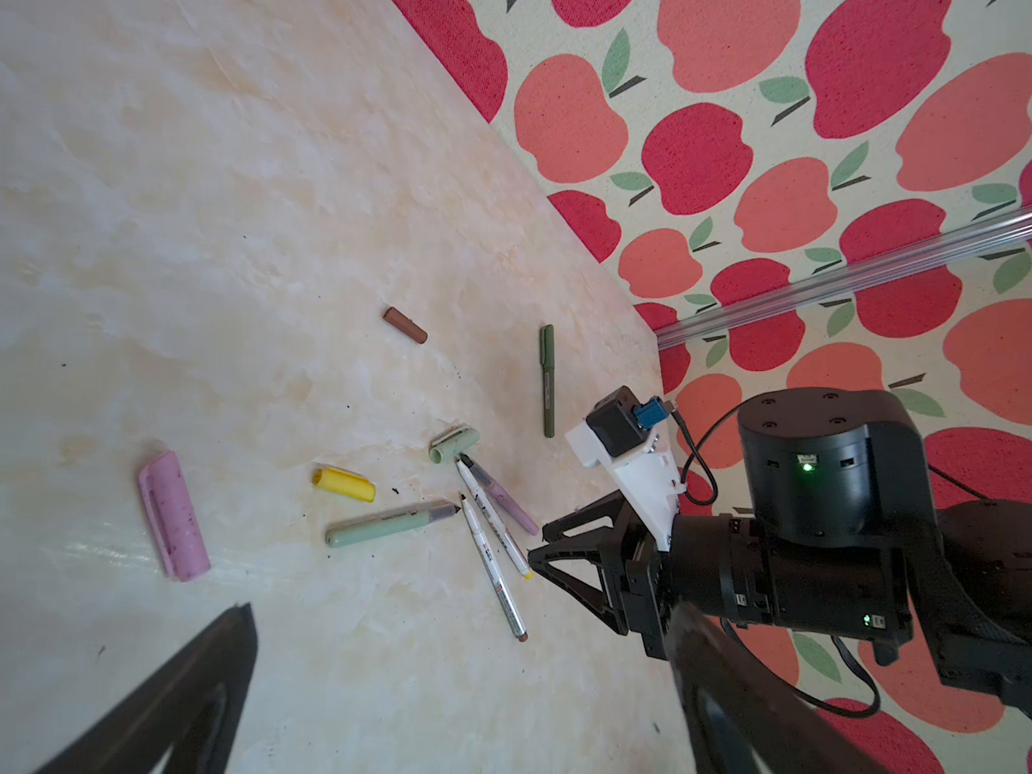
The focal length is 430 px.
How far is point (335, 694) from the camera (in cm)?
25.2
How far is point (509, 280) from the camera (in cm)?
51.9
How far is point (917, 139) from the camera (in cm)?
60.2
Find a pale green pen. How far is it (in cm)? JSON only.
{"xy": [360, 530], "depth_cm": 27.9}
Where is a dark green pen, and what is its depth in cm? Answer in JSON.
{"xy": [545, 331], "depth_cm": 54.1}
